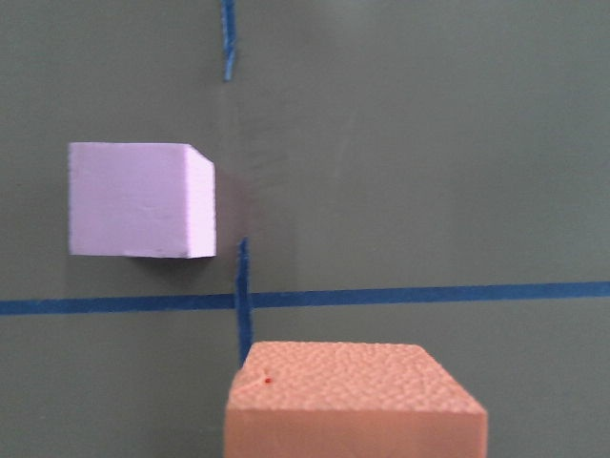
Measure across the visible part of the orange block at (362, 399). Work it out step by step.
True size ~ 4.8 cm
Edge pixels: (229, 399), (474, 399)
Size in the image = 474 - 229 = 245 px
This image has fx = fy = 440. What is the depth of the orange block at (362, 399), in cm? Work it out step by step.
Distance = focal length * true size / size in the image = 440 * 4.8 / 245 = 8.6 cm
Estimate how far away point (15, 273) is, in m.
0.26
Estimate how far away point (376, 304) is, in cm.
26.1
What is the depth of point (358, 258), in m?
0.26
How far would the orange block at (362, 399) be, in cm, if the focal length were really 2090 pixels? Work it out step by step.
Distance = focal length * true size / size in the image = 2090 * 4.8 / 245 = 40.9 cm
